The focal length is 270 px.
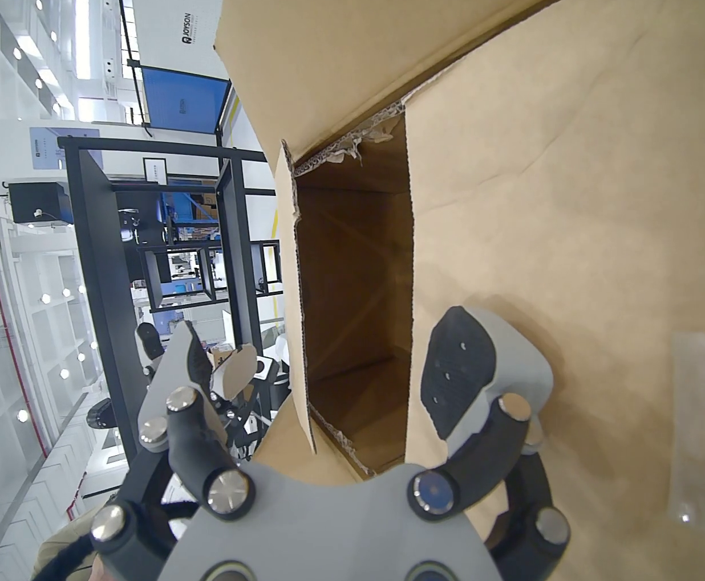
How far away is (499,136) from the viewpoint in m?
0.093

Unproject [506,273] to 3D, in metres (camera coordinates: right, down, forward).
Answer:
(0.056, -0.006, 0.101)

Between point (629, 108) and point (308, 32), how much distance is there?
0.499ft

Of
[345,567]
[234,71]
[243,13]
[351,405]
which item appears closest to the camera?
[345,567]

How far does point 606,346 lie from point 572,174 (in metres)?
0.052

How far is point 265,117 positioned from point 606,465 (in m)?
0.277

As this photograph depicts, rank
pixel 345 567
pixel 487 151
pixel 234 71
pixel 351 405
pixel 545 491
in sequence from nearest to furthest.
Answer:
pixel 345 567 < pixel 545 491 < pixel 487 151 < pixel 234 71 < pixel 351 405

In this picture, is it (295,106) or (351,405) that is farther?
(351,405)

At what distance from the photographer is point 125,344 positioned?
25.26 inches

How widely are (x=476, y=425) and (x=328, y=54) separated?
176 millimetres

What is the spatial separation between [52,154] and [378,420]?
3764 millimetres

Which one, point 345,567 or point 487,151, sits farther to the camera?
point 487,151

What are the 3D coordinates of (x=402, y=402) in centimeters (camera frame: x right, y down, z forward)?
(5.1, 11.9, 28.9)

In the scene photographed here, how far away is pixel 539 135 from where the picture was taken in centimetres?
8.3

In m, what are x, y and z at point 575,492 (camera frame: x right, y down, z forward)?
(0.078, 0.071, 0.091)

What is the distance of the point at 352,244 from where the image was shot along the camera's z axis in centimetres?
31.2

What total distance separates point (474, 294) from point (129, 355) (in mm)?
846

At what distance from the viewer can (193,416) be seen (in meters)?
0.071

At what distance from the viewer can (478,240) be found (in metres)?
0.107

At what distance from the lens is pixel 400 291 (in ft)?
1.161

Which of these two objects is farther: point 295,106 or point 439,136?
point 295,106

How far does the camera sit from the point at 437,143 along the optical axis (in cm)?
11.2

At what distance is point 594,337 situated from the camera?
0.082 m
